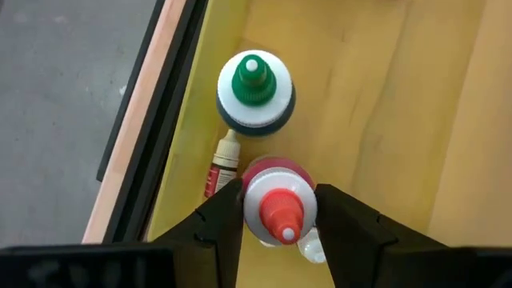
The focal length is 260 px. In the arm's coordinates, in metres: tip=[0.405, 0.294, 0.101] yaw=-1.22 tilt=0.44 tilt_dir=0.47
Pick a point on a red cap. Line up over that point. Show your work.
Red cap: at (278, 210)
Spot straight below the gripper: (282, 191)
Error right in the picture ≈ -0.001 m
Error up in the picture ≈ -0.004 m
Picture right, in the arm's axes = (cos(yaw), sin(yaw)) = (cos(-1.22), sin(-1.22)) = (0.344, -0.939)
Picture up, in the arm's axes = (-sin(yaw), cos(yaw)) = (0.939, 0.344)
Move = error right · picture right + error up · picture up = -0.001 · (0.344, -0.939) + (-0.004) · (0.939, 0.344) = (-0.004, 0.000) m
Target = tip + move = (0.405, 0.294) + (-0.004, 0.000) = (0.401, 0.294) m
Distance to move = √((-0.004)² + 0.000²) = 0.004 m
Lined up before moving (within 0.02 m)? 0.004 < 0.02, so yes
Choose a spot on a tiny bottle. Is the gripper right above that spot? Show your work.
Tiny bottle: at (222, 163)
Spot straight below the gripper: (282, 191)
Error right in the picture ≈ -0.038 m
Error up in the picture ≈ 0.014 m
Picture right, in the arm's axes = (cos(yaw), sin(yaw)) = (cos(-1.22), sin(-1.22)) = (0.344, -0.939)
Picture up, in the arm's axes = (-sin(yaw), cos(yaw)) = (0.939, 0.344)
Move = error right · picture right + error up · picture up = -0.038 · (0.344, -0.939) + 0.014 · (0.939, 0.344) = (0.000, 0.040) m
Target = tip + move = (0.405, 0.294) + (0.000, 0.040) = (0.405, 0.334) m
Distance to move = √(0.000² + 0.040²) = 0.040 m
Lined up (within 0.02 m)? 0.040 ≥ 0.02, so no
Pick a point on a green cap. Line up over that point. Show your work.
Green cap: at (256, 88)
Spot straight below the gripper: (282, 191)
Error right in the picture ≈ -0.008 m
Error up in the picture ≈ 0.035 m
Picture right, in the arm's axes = (cos(yaw), sin(yaw)) = (cos(-1.22), sin(-1.22)) = (0.344, -0.939)
Picture up, in the arm's axes = (-sin(yaw), cos(yaw)) = (0.939, 0.344)
Move = error right · picture right + error up · picture up = -0.008 · (0.344, -0.939) + 0.035 · (0.939, 0.344) = (0.030, 0.020) m
Target = tip + move = (0.405, 0.294) + (0.030, 0.020) = (0.435, 0.314) m
Distance to move = √(0.030² + 0.020²) = 0.036 m
Lined up before moving (within 0.02 m)? 0.036 ≥ 0.02, so no
